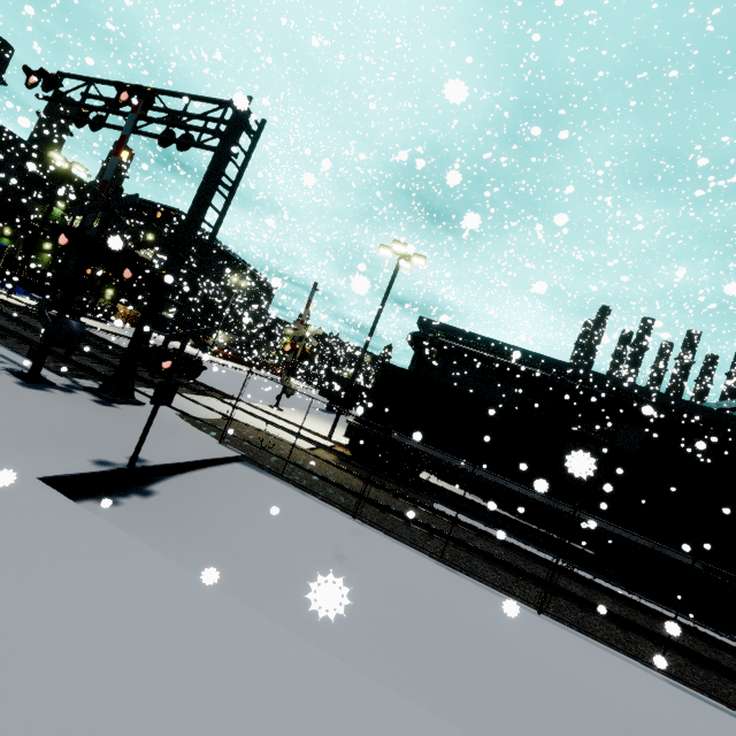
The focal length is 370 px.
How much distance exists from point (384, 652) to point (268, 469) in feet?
17.5

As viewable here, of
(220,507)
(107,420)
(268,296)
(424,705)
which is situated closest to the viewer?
(424,705)

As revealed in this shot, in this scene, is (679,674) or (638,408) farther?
(638,408)

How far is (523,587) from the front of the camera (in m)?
8.01

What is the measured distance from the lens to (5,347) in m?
11.8

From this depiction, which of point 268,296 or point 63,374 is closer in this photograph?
point 63,374

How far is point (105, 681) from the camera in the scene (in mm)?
2637

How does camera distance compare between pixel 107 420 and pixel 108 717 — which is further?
pixel 107 420

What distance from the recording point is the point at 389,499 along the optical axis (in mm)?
10758

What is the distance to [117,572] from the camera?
3717 millimetres

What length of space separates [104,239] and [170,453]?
5.35m

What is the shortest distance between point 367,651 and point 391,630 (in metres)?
0.66

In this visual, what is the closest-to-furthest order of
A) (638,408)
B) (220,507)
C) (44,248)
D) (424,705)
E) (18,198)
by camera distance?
(424,705) < (220,507) < (638,408) < (44,248) < (18,198)

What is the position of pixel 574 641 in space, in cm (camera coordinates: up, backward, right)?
(-497, -670, 376)

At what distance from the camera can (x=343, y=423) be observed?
27.1 meters

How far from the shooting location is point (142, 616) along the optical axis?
10.8ft

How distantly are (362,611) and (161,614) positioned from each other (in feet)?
9.69

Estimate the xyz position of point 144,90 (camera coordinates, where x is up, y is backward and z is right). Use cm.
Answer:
(772, -1023, -622)

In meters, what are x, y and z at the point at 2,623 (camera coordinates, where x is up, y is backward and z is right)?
(-1.91, -2.75, -2.72)

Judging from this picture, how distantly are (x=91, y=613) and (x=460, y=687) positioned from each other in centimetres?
438

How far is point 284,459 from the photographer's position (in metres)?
10.2

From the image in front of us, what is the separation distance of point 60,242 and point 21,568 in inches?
341

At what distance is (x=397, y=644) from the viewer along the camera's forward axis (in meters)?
5.02
